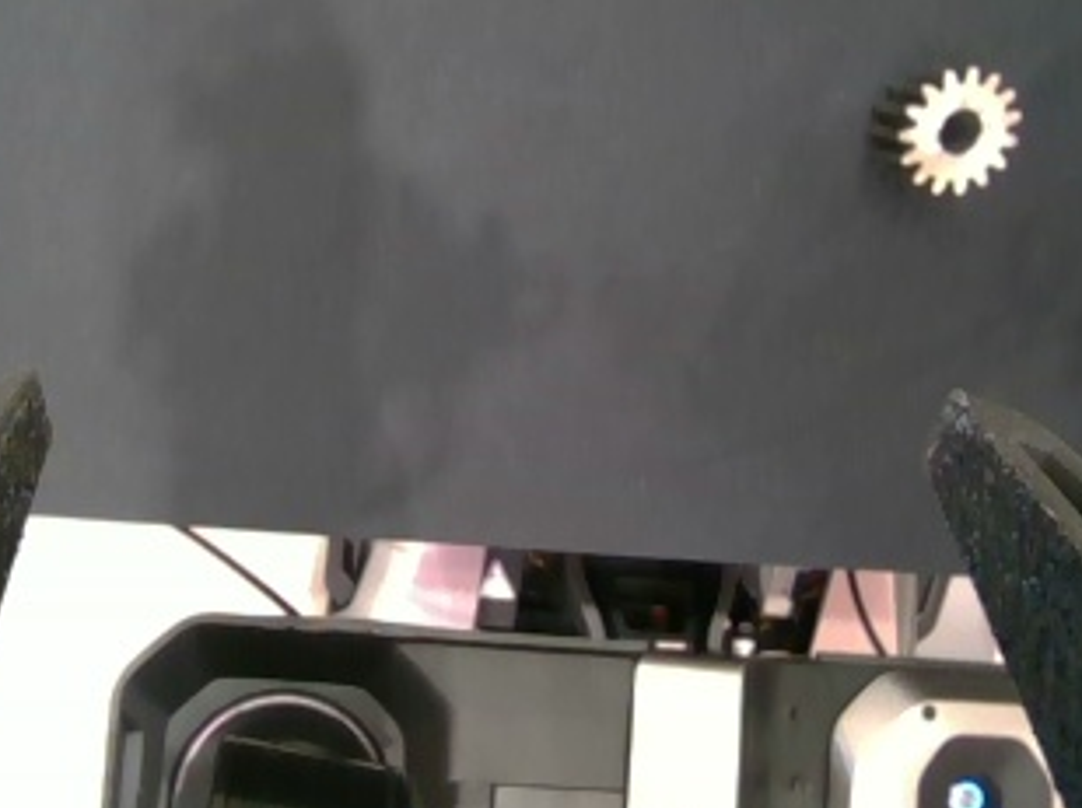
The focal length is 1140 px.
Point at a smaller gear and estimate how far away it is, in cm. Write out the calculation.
Location: (943, 124)
Opposite edges: (933, 83), (966, 190)
Apparent size = sqrt((966 - 933)^2 + (190 - 83)^2) = 112 px
Real size ≈ 3.8 cm
Depth = focal length * real size / apparent size = 1140 * 3.8 / 112 = 38.7 cm
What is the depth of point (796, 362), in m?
0.432
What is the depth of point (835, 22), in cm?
38.8
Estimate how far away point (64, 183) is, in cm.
39.1
